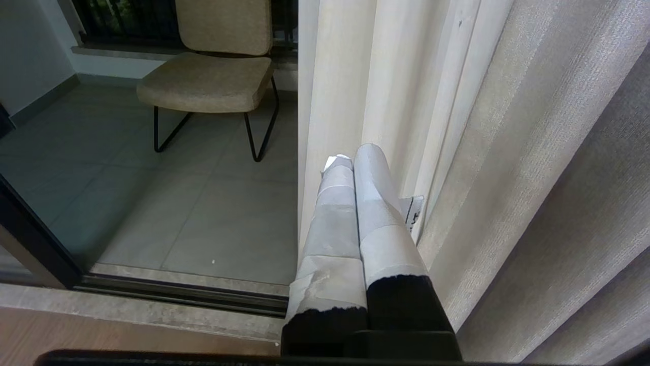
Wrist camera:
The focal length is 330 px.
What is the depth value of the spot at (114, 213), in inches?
Roughly 60.1 inches.

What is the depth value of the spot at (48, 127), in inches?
Roughly 75.9 inches.

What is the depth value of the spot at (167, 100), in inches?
Roughly 61.4 inches.

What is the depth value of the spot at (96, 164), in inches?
Roughly 68.5 inches.

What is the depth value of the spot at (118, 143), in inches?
Roughly 73.8 inches.

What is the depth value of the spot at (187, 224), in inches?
Roughly 59.0 inches.

